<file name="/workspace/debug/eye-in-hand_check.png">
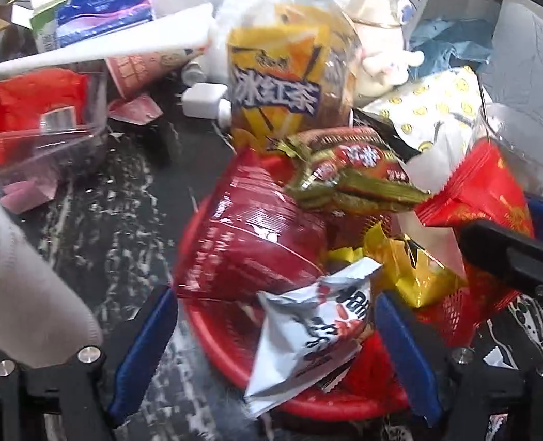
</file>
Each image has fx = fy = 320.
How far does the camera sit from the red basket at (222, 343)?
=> 14.1 centimeters
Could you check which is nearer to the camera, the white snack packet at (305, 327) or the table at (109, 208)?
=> The white snack packet
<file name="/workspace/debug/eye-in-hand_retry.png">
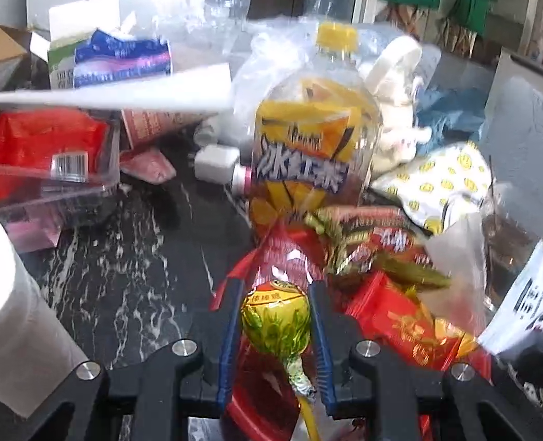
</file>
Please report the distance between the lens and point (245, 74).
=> 36.9 centimeters
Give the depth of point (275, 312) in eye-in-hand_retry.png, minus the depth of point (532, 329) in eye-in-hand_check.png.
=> -8.9 centimeters
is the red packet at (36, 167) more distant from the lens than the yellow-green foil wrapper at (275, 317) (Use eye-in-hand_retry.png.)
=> Yes
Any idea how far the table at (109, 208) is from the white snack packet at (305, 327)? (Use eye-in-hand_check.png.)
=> 22.7 centimeters
